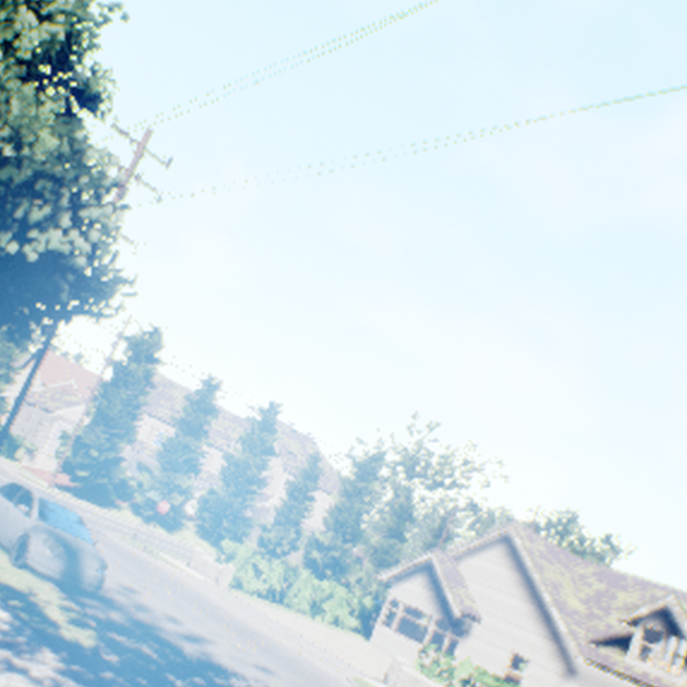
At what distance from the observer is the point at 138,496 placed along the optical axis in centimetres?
4969

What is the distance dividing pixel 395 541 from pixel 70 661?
181ft

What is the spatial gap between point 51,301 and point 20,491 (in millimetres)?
4924

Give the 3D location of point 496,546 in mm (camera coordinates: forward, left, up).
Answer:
(35273, -6896, -9514)

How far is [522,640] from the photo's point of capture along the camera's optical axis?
3210cm

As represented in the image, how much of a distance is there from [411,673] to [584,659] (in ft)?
33.6

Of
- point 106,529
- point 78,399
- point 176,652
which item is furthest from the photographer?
point 78,399

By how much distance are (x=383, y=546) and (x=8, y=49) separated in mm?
52206

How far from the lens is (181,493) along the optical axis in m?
50.7

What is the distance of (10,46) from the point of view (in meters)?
19.4

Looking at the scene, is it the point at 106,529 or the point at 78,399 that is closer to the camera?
the point at 106,529

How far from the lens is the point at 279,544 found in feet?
188

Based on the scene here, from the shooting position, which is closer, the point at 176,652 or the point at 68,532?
the point at 176,652

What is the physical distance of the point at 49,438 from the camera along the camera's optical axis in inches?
2455

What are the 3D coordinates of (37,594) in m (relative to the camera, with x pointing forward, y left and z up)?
(13.76, 5.89, -4.84)

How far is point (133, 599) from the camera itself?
1865 centimetres

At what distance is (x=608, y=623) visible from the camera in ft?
105

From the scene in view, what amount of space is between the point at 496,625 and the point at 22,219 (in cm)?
2627

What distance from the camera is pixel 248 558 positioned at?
33.6 meters

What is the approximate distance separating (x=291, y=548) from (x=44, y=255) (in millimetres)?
44419

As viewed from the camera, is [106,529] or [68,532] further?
[106,529]

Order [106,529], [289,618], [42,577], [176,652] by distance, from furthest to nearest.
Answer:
[106,529] → [289,618] → [42,577] → [176,652]

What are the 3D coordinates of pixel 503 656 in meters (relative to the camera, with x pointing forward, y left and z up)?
(32.26, -6.76, -13.55)
